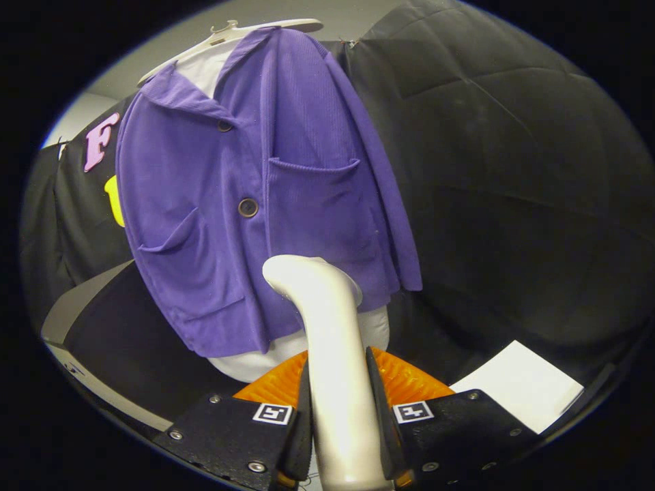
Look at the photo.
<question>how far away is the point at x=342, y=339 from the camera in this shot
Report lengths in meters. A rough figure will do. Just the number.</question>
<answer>0.11</answer>
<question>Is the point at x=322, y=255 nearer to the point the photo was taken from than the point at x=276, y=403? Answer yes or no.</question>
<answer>no</answer>
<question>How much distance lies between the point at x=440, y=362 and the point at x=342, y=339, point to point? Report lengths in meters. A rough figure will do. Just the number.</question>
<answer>1.02</answer>
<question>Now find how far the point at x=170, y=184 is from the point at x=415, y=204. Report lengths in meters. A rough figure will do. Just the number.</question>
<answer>0.77</answer>
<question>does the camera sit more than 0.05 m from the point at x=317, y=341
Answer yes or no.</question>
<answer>yes</answer>
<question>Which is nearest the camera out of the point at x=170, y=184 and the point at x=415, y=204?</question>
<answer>point at x=170, y=184</answer>
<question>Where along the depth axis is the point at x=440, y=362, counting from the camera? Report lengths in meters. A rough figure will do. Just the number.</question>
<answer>0.80</answer>
